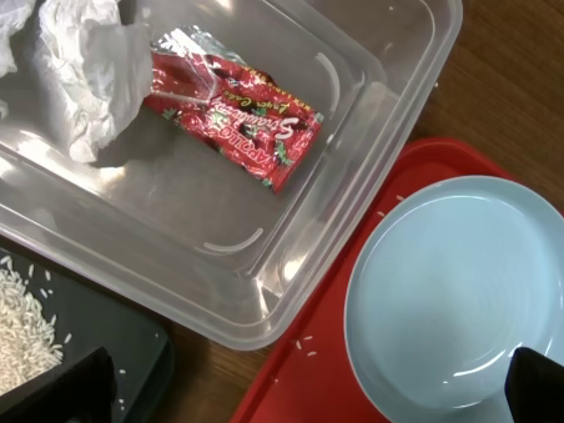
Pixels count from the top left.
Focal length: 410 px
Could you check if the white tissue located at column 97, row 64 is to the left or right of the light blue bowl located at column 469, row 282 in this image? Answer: Left
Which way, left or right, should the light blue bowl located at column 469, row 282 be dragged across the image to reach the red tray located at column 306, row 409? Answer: Left
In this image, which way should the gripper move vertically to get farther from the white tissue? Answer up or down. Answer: Down
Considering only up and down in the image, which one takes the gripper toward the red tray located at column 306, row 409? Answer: Down
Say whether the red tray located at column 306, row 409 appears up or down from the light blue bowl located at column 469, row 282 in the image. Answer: Down
